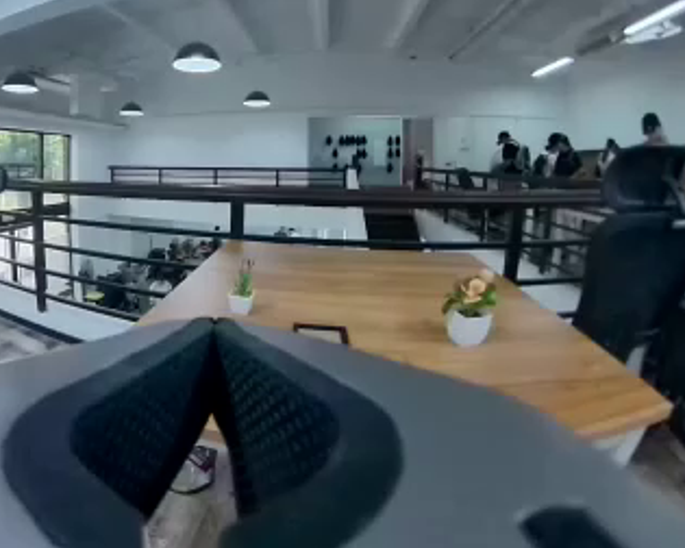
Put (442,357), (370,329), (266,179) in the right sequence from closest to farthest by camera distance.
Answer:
(442,357) < (370,329) < (266,179)

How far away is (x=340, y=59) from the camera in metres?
5.39

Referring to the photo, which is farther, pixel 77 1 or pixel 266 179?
pixel 266 179

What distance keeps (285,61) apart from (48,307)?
569.9 centimetres

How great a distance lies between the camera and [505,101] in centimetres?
585.3

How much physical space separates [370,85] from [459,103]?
1.72 m

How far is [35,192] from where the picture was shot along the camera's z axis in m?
1.33

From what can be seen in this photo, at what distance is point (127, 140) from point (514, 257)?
691.2 cm

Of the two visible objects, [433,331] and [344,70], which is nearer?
[433,331]

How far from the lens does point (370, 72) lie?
554.4 cm

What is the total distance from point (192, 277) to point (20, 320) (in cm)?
171.6

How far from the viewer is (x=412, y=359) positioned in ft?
2.23

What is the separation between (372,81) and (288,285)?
586.7 cm

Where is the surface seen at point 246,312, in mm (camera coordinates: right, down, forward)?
(-212, 94, 763)

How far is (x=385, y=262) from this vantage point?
4.114ft

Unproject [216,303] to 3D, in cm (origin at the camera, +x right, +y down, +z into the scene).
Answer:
(-29.7, 8.3, 78.6)

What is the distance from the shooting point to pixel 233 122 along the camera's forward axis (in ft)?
18.67

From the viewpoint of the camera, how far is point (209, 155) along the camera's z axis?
5.82m

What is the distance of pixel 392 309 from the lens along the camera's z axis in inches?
34.77

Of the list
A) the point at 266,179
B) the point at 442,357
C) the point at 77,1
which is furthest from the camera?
the point at 266,179

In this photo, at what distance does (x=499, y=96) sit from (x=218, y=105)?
5.42 m

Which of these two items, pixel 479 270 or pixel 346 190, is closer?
pixel 479 270

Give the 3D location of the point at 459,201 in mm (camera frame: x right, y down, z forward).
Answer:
(513, -286, 1464)
